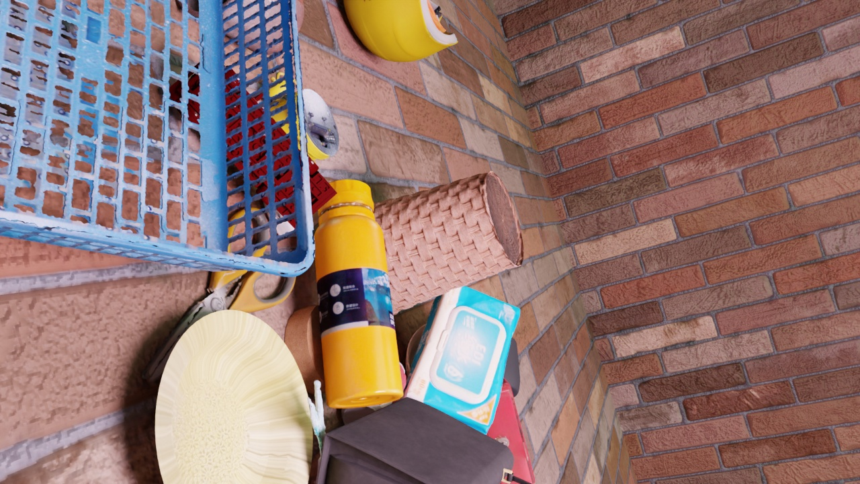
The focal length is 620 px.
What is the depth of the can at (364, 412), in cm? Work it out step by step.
Edges: (343, 424), (406, 374)
Actual span across the view: about 9.2 cm
Span in the image = sqrt((406 - 343)^2 + (424 - 374)^2) = 80 px
Distance from the camera = focal length * actual span / span in the image = 620 * 9.2 / 80 = 71.3 cm
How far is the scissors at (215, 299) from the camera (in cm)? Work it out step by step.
Edges: (142, 376), (295, 278)
Actual span across the view: about 16.0 cm
Span in the image = sqrt((295 - 142)^2 + (376 - 278)^2) = 182 px
Distance from the camera = focal length * actual span / span in the image = 620 * 16.0 / 182 = 54.5 cm
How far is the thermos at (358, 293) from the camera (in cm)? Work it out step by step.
Edges: (337, 179), (367, 407)
Actual span across the view: about 24.2 cm
Span in the image = sqrt((367 - 337)^2 + (407 - 179)^2) = 230 px
Distance from the camera = focal length * actual span / span in the image = 620 * 24.2 / 230 = 65.2 cm
